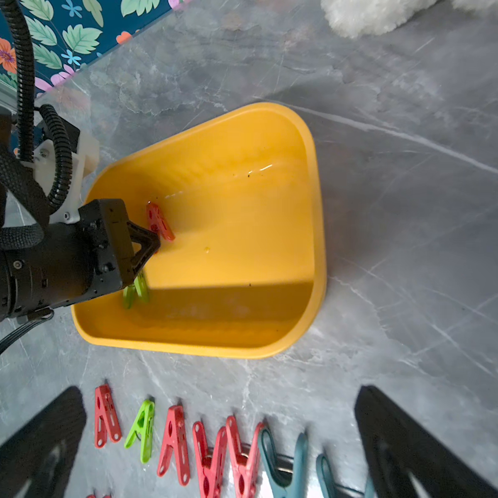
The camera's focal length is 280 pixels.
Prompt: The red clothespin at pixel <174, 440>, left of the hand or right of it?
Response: Left, judging by the image.

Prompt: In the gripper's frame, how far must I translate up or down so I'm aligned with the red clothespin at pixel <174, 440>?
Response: Move 16.9 cm down.

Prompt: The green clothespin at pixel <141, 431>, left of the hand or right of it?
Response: Left, judging by the image.

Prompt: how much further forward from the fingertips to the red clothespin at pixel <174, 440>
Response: 8.6 cm along the approach axis.

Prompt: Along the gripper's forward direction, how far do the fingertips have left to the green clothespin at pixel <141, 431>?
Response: Roughly 10.4 cm ahead of the tips.

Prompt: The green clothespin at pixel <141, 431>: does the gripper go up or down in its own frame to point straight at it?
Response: Move down.

